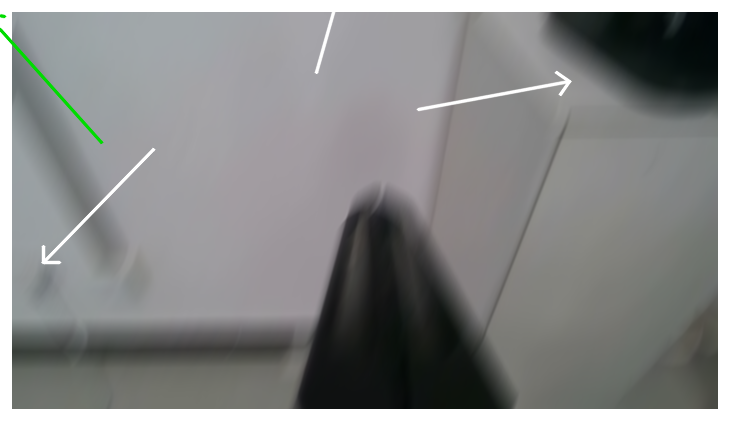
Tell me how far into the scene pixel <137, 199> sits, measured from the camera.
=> 29.3 inches.
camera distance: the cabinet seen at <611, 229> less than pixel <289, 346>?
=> Yes.
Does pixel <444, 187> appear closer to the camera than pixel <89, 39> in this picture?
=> No.
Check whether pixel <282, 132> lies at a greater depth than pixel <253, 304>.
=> No.
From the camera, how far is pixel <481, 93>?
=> 21.3 inches.
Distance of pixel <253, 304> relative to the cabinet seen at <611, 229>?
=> 29.0 inches.
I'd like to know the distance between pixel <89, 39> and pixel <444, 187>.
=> 21.8 inches.
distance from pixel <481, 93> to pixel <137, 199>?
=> 23.2 inches.
